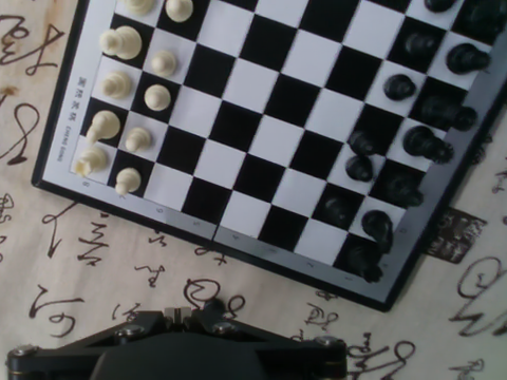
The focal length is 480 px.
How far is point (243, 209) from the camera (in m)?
0.268
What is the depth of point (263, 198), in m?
0.265
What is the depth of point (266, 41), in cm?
24.2
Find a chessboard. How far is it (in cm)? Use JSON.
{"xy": [268, 125], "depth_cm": 25.3}
